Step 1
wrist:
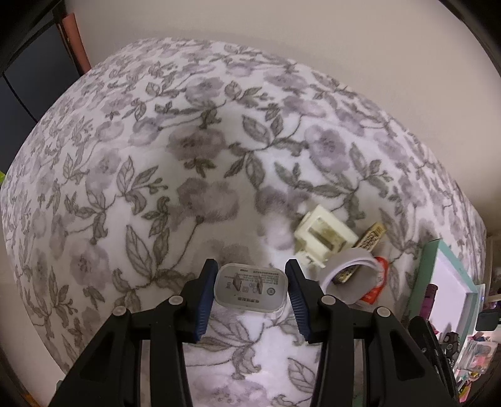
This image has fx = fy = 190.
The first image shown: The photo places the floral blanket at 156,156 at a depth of 0.202 meters.
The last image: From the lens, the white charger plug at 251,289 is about 0.106 meters away.
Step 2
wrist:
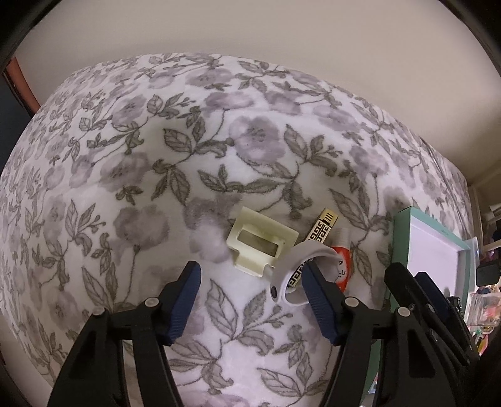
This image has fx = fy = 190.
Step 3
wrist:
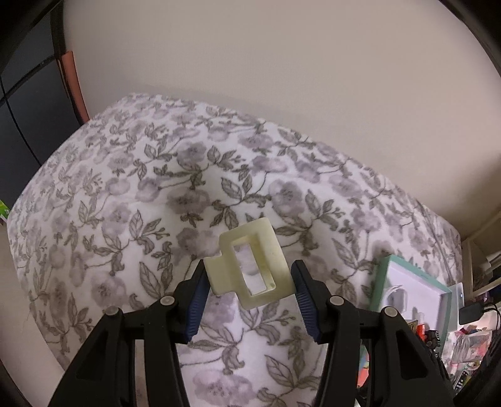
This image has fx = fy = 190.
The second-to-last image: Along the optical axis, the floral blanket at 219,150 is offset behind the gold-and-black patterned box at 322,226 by 0.037 meters.
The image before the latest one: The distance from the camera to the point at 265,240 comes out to 0.153 meters.
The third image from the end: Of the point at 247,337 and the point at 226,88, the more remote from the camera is the point at 226,88.
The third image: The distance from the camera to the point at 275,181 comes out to 0.331 meters.
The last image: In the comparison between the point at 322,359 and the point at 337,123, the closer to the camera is the point at 322,359.
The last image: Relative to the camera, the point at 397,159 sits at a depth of 0.335 meters.
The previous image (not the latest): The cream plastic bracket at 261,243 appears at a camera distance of 0.153 meters.
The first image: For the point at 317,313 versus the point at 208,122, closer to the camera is the point at 317,313.
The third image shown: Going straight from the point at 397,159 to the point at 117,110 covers 0.830 meters.
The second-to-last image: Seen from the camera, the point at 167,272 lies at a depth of 0.158 meters.
